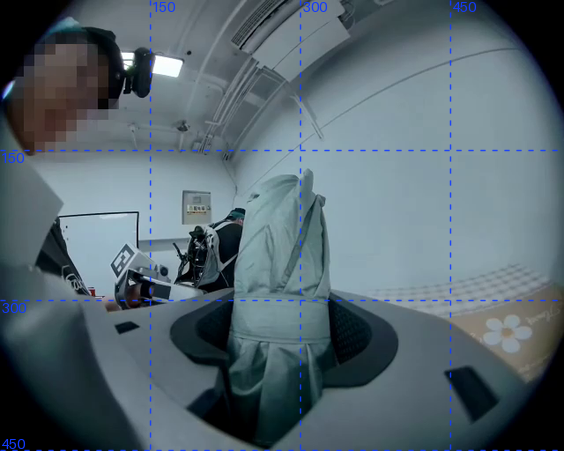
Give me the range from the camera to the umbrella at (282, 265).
9 cm.

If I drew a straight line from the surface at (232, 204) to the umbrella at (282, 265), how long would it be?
About 237 cm.

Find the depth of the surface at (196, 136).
172 cm from the camera.

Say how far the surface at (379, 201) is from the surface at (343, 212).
About 28 cm apart.

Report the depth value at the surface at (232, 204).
227 cm from the camera.

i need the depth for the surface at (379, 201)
That's 77 cm.

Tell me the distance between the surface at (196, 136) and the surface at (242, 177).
roughly 107 cm

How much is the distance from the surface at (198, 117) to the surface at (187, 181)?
I get 101 cm.

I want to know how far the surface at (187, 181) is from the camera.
Somewhere near 183 cm.

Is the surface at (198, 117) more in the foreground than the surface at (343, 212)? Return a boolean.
false

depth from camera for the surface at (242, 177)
That's 214 cm.

